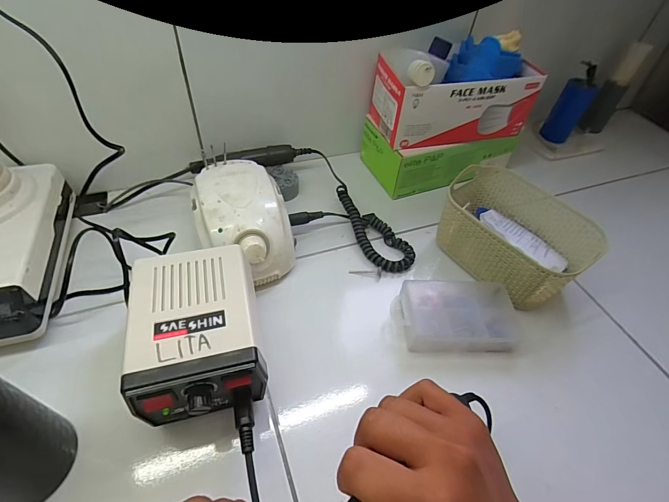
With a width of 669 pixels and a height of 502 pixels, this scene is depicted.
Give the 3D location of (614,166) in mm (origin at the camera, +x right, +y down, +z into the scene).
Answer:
(547, -165, 703)

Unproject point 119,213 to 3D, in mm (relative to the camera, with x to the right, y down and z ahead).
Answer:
(-279, -49, 466)

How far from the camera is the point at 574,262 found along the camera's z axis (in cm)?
43.1

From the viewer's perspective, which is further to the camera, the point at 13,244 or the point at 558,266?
the point at 558,266

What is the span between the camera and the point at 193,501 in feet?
0.568

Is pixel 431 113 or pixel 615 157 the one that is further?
pixel 615 157

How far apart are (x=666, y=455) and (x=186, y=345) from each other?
528 mm

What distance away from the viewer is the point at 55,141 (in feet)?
1.410

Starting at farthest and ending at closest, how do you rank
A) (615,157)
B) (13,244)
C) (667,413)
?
(615,157) > (667,413) > (13,244)

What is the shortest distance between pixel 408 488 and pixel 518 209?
0.403m

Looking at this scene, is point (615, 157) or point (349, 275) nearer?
point (349, 275)

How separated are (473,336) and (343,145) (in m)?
0.427

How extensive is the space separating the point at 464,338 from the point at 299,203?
0.286m

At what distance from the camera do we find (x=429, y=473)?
17.9cm

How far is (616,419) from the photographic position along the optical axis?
1.464 ft

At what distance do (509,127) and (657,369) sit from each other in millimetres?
338

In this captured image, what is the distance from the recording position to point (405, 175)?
0.503m

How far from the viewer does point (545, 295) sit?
39.6cm

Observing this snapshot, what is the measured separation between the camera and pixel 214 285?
0.312 meters

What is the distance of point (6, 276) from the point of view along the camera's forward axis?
0.325 metres

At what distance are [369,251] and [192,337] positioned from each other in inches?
9.52

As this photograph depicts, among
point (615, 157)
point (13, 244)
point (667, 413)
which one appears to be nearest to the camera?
point (13, 244)

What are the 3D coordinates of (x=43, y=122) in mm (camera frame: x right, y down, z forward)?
(-335, -148, 413)
